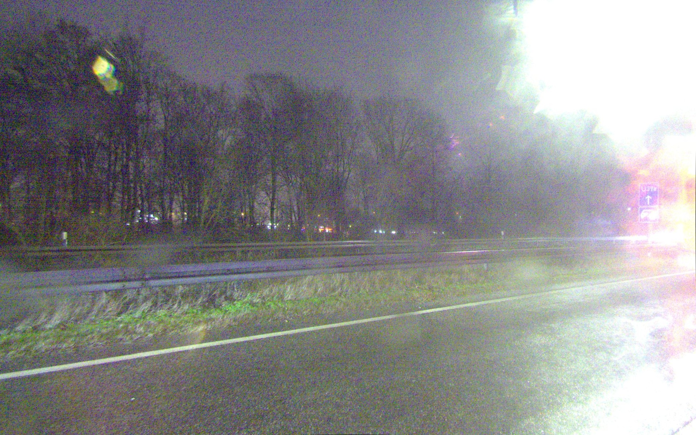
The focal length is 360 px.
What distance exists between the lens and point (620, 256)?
12.9 metres

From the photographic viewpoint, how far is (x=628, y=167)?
14539mm

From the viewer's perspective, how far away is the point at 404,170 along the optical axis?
22649 millimetres

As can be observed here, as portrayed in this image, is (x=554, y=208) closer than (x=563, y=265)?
No

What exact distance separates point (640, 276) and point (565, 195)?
29270 millimetres

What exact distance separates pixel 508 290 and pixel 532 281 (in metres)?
1.29

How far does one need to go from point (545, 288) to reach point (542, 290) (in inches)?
6.4

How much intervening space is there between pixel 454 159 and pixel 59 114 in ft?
117

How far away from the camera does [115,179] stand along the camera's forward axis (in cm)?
2429

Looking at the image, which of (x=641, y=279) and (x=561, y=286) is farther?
(x=641, y=279)

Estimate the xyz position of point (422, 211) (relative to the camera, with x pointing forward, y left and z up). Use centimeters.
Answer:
(4306, -864, 100)

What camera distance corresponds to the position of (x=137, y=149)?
1202 inches

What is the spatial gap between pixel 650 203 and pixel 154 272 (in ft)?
56.6

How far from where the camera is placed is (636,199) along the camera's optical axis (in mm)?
14431

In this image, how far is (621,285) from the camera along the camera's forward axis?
8282 mm

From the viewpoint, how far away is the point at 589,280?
9003 mm

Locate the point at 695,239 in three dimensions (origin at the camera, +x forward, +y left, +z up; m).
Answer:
(9.06, -8.76, -0.48)

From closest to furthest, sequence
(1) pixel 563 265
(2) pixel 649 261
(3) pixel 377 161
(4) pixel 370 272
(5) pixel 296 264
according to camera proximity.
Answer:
(5) pixel 296 264 → (4) pixel 370 272 → (1) pixel 563 265 → (2) pixel 649 261 → (3) pixel 377 161

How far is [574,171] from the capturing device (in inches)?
2312

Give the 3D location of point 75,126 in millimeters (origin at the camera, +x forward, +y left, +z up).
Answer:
(25650, 19769, 6478)

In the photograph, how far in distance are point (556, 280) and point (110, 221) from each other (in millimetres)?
17853

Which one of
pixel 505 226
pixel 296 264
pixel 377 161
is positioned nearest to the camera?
pixel 296 264

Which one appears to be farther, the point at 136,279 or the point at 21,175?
the point at 21,175
